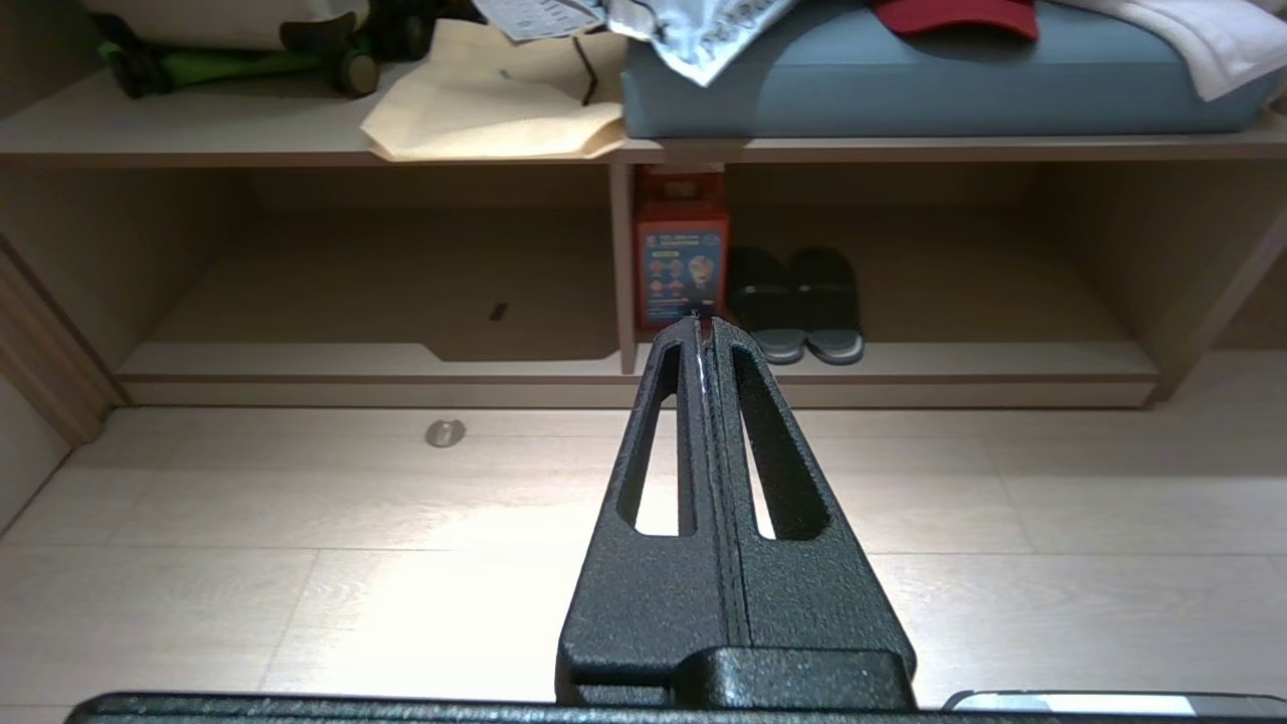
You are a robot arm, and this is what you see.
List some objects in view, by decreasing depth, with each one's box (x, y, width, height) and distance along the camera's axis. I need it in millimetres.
1. black slide sandal: [790, 248, 75, 117], 1085 mm
2. black slide sandal: [729, 246, 76, 118], 1046 mm
3. round metal door stop: [426, 419, 41, 29], 998 mm
4. red cardboard box: [634, 167, 95, 162], 931 mm
5. green wheeled toy: [82, 0, 368, 99], 852 mm
6. blue storage box: [623, 0, 655, 138], 704 mm

